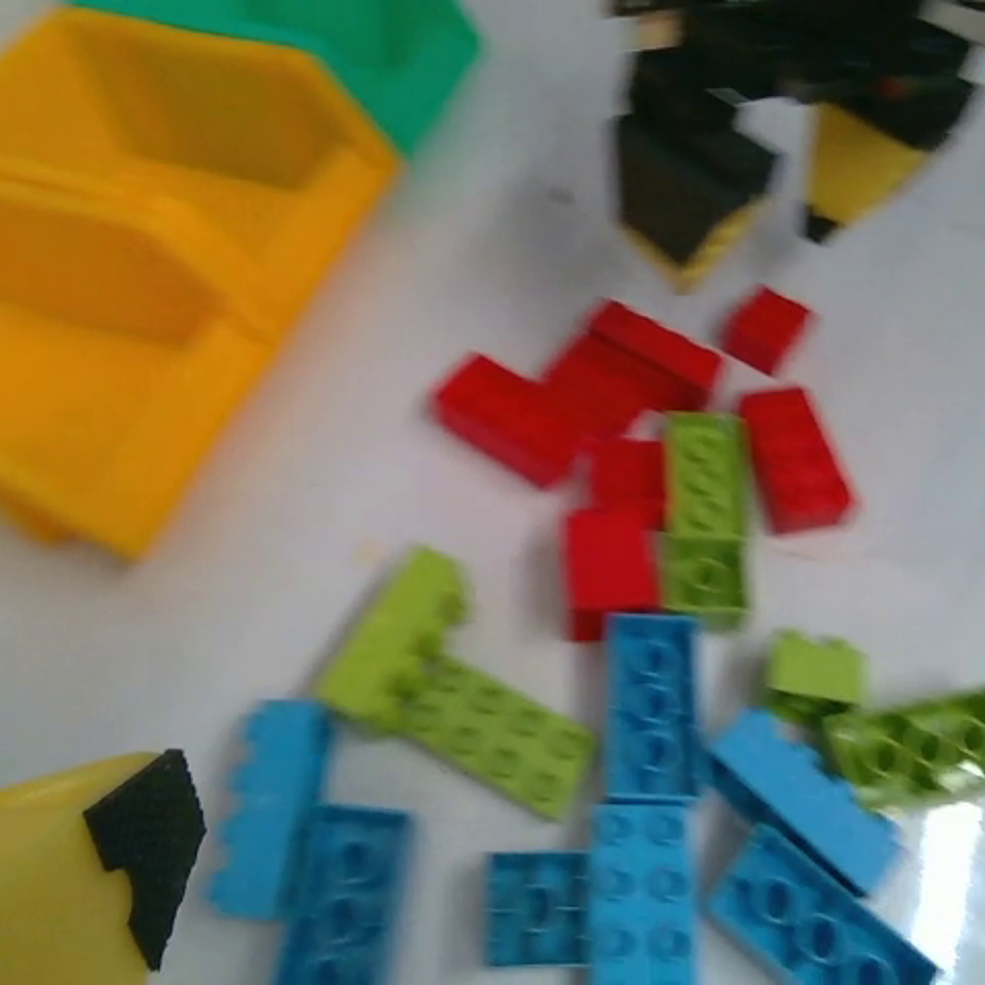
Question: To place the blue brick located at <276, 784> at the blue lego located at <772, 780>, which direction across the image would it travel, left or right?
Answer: right

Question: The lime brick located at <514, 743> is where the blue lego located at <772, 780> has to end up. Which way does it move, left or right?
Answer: left

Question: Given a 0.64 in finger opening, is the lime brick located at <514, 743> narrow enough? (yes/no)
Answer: no

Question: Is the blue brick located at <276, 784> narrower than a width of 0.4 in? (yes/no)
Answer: no

